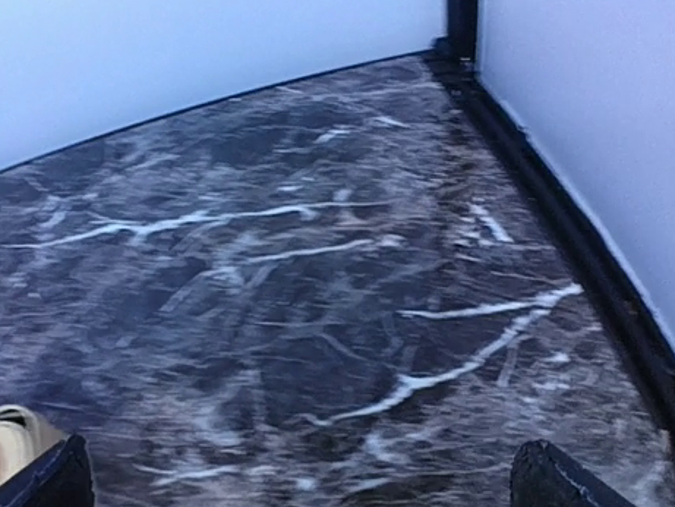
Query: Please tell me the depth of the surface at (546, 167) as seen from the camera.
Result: 0.376 m or so.
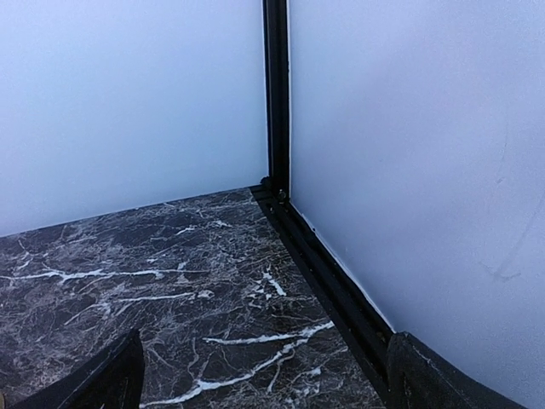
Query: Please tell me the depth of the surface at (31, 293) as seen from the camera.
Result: 0.271 m or so.
